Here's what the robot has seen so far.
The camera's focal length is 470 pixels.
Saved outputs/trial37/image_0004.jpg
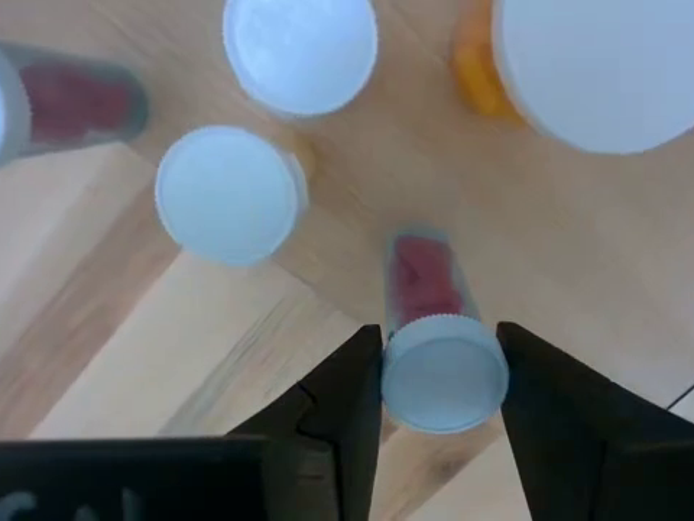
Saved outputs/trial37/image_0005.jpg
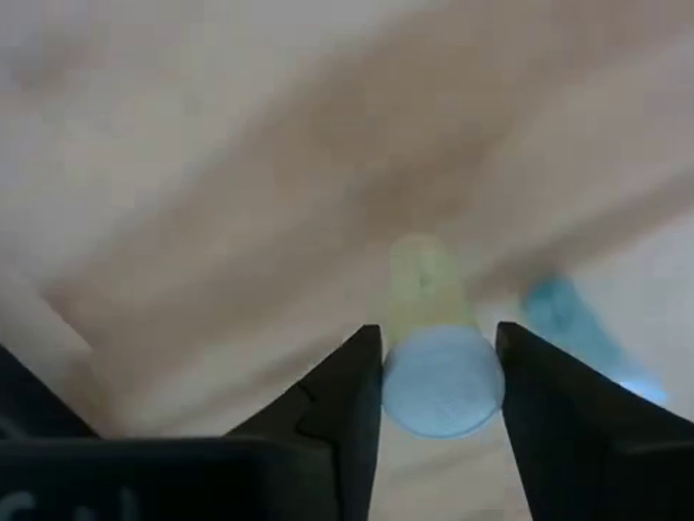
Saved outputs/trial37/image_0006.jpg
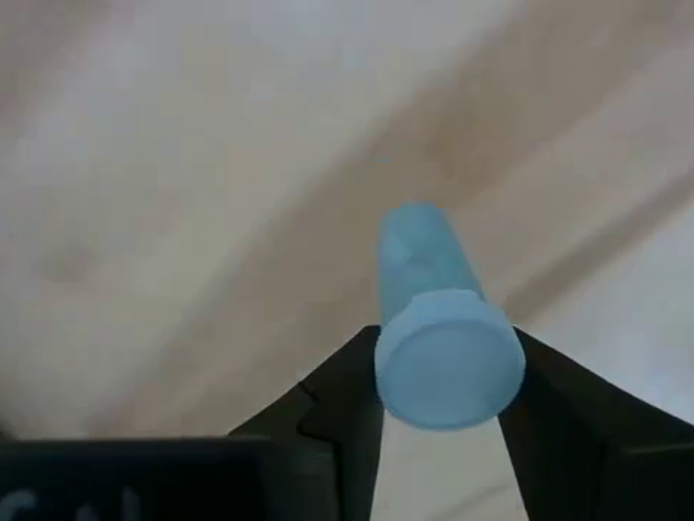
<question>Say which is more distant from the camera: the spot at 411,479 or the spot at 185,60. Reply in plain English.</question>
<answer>Of the pair the spot at 411,479 and the spot at 185,60, the one farther out is the spot at 411,479.</answer>
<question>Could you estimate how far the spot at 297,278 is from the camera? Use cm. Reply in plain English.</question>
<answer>The spot at 297,278 has a depth from the camera of 19.6 centimetres.</answer>
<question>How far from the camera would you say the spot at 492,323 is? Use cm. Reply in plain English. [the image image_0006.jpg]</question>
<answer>The spot at 492,323 has a depth from the camera of 7.7 centimetres.</answer>
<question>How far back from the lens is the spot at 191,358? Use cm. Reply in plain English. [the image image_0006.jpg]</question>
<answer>From the lens, the spot at 191,358 is about 21.4 centimetres away.</answer>
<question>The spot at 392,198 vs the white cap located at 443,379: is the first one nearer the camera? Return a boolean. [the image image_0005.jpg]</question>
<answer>False</answer>
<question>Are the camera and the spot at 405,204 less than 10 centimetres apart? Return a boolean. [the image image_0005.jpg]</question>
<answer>False</answer>
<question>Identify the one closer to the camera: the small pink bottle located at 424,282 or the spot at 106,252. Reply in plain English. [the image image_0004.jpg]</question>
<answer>Comparing the small pink bottle located at 424,282 with the spot at 106,252, the nearer to the camera is the small pink bottle located at 424,282.</answer>
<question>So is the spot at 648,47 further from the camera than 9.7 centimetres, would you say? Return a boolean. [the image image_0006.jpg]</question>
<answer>True</answer>
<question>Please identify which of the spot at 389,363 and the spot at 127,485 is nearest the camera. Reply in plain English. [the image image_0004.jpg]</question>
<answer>Of the two, the spot at 389,363 and the spot at 127,485, the one nearest the camera is the spot at 127,485.</answer>
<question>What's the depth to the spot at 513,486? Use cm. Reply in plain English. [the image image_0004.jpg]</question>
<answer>The camera is separated from the spot at 513,486 by 24.1 centimetres.</answer>
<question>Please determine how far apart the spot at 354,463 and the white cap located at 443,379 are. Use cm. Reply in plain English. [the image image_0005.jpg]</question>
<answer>Straight-line distance, the spot at 354,463 to the white cap located at 443,379: 2.6 centimetres.</answer>
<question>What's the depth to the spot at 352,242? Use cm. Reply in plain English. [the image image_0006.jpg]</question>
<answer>From the look of it, the spot at 352,242 is 18.9 centimetres from the camera.</answer>
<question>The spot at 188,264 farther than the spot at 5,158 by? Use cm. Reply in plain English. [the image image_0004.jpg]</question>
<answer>From the viewpoint, the spot at 188,264 is farther than the spot at 5,158 by approximately 11.6 centimetres.</answer>
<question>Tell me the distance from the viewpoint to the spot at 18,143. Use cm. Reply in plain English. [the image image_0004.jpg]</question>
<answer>The z-distance from the camera to the spot at 18,143 is 9.1 centimetres.</answer>
